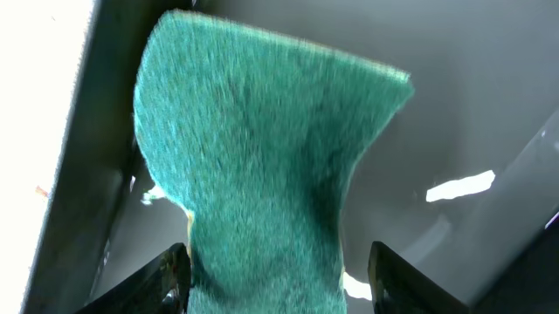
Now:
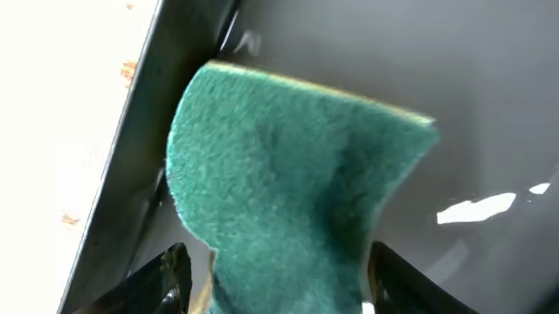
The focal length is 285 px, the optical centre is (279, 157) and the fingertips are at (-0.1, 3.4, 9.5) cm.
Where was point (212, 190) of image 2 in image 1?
[183, 147]
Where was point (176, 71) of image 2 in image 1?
[138, 21]
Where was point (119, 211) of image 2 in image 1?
[89, 177]
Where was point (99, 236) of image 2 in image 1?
[67, 201]
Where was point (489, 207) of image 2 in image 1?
[472, 184]
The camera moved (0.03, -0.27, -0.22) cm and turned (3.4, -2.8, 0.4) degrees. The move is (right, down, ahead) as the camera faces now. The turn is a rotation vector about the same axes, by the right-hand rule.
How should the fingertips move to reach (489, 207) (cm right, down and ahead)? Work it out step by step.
In image 1: (472, 184)
Lens distortion: small
With the camera's turn undone = (472, 184) rotated by (-3.4, 2.8, -0.4) degrees = (495, 201)
Disparity in x = 495 − 489 = 6 px, too small to triangulate
Depth ≈ 11.4 cm
Right of the camera = (x − centre x) × depth ÷ focal length = (489 − 279) × 11.4 ÷ 285 = 8.4 cm
Down from the camera = (y − centre y) × depth ÷ focal length = (207 − 157) × 11.4 ÷ 285 = 2.0 cm
Offset = (right, down, depth) − fingertips = (8.4, 2.0, 11.4) − (-0.1, 3.4, 9.5) = (8.5, -1.4, 1.9) cm
Between the fingers? no
